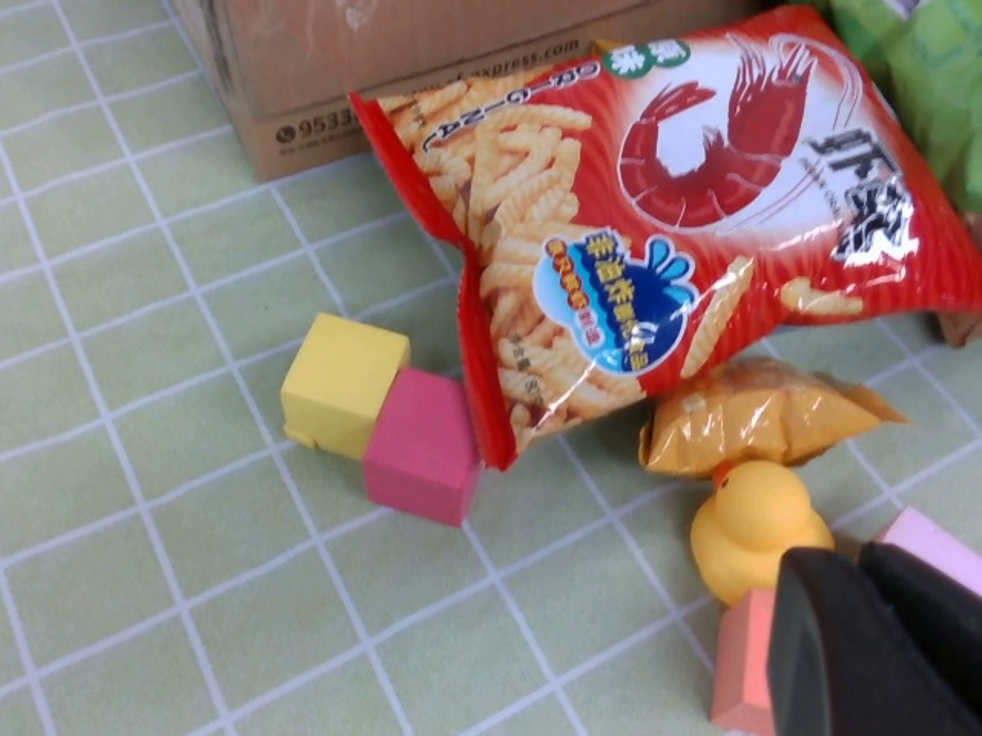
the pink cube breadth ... 1.5 inches
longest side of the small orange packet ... 3.3 inches
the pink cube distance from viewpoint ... 12.2 inches
